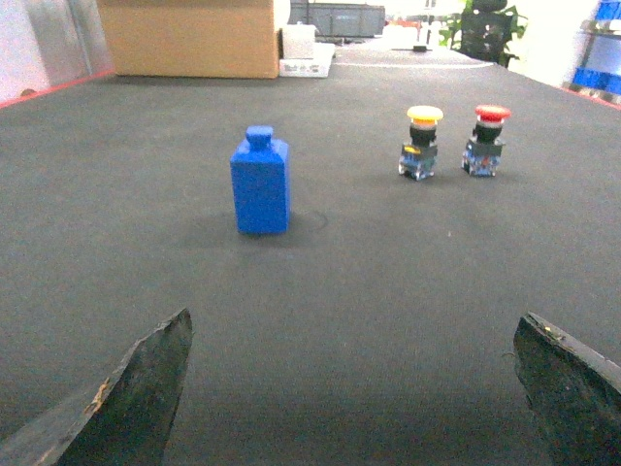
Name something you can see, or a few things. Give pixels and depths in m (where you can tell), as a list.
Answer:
- cardboard box (189, 37)
- yellow push button (422, 143): 0.454 m
- dark counter (320, 311): 0.282 m
- white box (306, 53): 1.119 m

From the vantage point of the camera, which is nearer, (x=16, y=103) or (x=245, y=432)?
(x=245, y=432)

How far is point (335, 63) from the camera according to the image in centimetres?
141.6

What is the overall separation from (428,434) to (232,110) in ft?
2.334

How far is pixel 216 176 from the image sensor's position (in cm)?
47.9

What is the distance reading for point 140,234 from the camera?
36.3 cm

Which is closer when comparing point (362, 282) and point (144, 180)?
point (362, 282)

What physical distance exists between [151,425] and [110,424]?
0.045 feet

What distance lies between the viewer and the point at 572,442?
3.05 inches

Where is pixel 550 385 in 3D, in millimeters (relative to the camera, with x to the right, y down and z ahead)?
(50, 31, 85)

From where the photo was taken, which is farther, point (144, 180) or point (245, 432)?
point (144, 180)

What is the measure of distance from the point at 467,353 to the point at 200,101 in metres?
0.785

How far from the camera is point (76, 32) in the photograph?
1070 mm

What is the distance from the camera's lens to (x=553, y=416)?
0.083 meters

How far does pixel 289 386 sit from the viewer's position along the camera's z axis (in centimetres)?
23.4

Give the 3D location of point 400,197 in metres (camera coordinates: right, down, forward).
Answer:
(0.090, -0.050, 0.434)

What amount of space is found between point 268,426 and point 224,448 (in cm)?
2.5

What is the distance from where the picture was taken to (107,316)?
0.898ft
